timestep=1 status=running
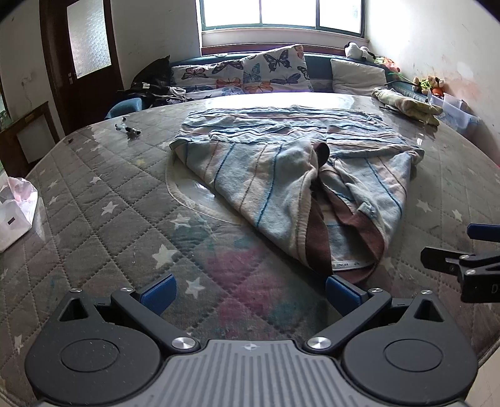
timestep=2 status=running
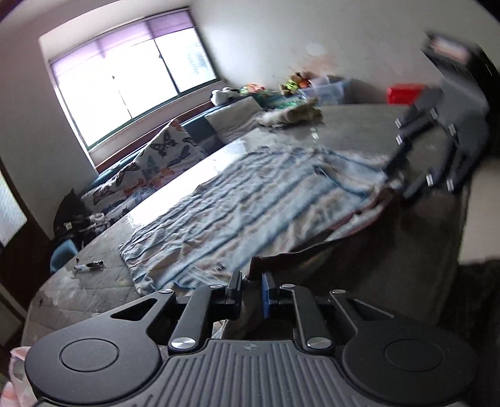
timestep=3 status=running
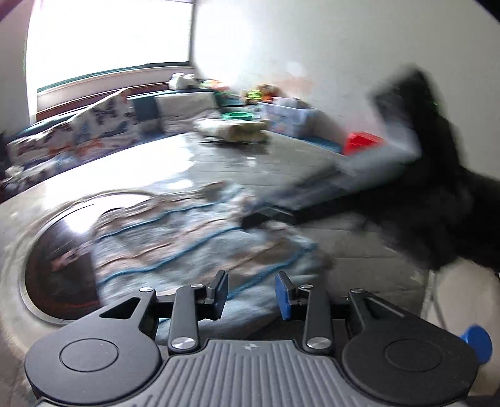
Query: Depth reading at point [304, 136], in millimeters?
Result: 1812
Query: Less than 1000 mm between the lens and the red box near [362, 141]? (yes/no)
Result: No
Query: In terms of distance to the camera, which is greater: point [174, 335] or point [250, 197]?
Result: point [250, 197]
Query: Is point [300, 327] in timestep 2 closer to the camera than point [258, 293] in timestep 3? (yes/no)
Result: Yes
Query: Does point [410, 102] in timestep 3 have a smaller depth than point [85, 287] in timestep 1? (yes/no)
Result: Yes
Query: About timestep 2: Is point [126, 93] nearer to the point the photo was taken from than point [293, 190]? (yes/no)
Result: No
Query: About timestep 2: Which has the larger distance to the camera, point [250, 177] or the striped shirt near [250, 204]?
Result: point [250, 177]
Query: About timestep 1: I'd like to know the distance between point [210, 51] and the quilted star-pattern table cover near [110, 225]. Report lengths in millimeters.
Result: 2296
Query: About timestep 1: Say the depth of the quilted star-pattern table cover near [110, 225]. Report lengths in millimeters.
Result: 224
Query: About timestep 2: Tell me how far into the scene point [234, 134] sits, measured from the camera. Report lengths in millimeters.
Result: 2090
